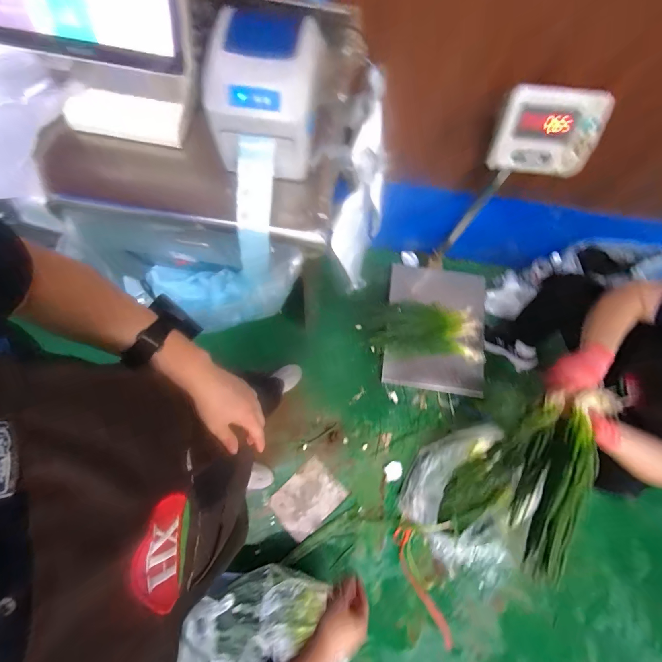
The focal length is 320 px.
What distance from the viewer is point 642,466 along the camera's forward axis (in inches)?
29.89

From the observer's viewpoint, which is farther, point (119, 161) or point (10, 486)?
point (119, 161)

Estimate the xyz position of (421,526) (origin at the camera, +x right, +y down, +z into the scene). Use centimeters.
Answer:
(32.5, 69.9, 114.7)

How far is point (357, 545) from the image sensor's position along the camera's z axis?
3.756 ft

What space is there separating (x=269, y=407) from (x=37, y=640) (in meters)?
1.073

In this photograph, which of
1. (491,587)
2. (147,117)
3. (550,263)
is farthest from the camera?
(550,263)

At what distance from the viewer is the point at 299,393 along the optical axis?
126.1 cm

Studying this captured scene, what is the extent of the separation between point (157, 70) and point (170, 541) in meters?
0.669

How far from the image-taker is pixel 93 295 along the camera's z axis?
13.09 inches

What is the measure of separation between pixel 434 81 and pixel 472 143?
0.218m

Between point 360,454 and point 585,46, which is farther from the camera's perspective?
point 360,454

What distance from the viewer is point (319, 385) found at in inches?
50.15

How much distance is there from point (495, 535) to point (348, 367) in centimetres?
75.4

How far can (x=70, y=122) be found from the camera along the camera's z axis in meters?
0.655

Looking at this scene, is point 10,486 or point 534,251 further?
point 534,251

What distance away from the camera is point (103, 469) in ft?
0.676

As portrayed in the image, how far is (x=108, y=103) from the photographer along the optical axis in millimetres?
640

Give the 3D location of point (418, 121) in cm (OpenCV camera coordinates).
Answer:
(22.0, -53.0, 81.1)

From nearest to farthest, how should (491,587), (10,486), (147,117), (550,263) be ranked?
(10,486) → (147,117) → (491,587) → (550,263)

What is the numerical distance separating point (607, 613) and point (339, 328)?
1438 mm

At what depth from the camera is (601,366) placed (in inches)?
28.12

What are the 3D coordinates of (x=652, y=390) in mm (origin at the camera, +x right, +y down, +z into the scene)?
(767, 142, 765)

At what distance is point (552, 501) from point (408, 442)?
2.078ft
